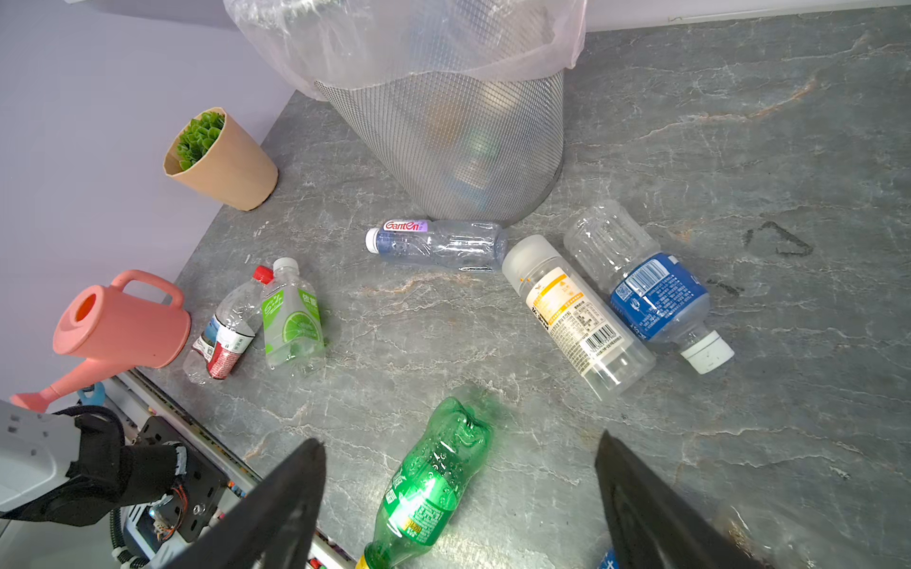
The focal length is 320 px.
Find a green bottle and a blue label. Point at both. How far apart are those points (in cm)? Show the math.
Green bottle: pixel (428, 484), depth ≈ 27.0 cm
Blue label: pixel (659, 289), depth ≈ 26.3 cm
Gap across the image ≈ 24.6 cm
Depth gap = 27.0 − 26.3 = 0.7 cm
Straight-line distance = √(gap across the image² + depth gap²) = √(24.6² + 0.7²) = 24.6 cm
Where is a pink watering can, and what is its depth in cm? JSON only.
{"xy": [121, 330], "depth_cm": 46.6}
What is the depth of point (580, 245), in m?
0.310
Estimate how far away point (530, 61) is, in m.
0.238
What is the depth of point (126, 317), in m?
0.473
